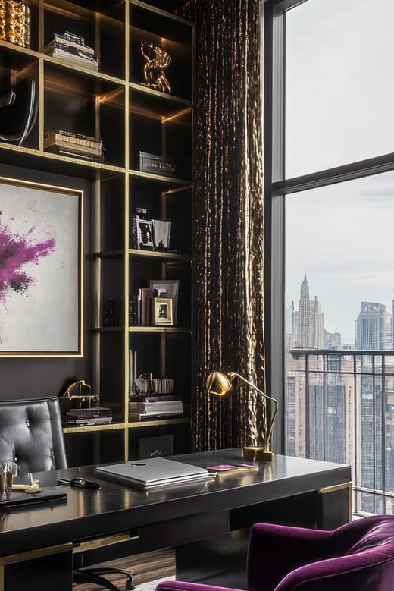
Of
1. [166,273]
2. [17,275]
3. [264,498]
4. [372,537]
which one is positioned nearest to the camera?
[372,537]

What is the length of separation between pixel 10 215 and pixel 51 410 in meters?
1.32

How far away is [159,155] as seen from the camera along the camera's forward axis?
15.1ft

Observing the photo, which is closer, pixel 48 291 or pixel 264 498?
pixel 264 498

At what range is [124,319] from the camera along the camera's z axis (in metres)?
3.90

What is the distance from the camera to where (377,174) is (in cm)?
377

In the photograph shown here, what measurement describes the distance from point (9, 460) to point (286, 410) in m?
2.11

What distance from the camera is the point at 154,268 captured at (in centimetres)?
447

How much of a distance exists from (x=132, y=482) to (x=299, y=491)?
2.07ft

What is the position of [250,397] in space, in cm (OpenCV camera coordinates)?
(31, 61, 393)

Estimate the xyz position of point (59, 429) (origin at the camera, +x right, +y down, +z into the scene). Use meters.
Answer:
(-0.58, 0.57, 2.78)

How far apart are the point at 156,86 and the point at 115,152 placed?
55cm

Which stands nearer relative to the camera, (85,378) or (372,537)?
(372,537)

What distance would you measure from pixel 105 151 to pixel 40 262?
867 mm

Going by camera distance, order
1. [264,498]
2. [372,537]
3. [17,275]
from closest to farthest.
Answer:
1. [372,537]
2. [264,498]
3. [17,275]

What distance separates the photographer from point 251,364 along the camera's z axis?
3919mm

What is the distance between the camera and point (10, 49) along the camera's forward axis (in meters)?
3.50

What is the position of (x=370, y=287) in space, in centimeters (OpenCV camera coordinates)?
(98, -4, 383)

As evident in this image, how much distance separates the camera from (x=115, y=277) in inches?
166

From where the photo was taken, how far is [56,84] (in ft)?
13.1

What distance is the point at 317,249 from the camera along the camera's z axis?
411cm

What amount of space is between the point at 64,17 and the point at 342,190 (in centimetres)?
196

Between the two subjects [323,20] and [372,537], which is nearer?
[372,537]
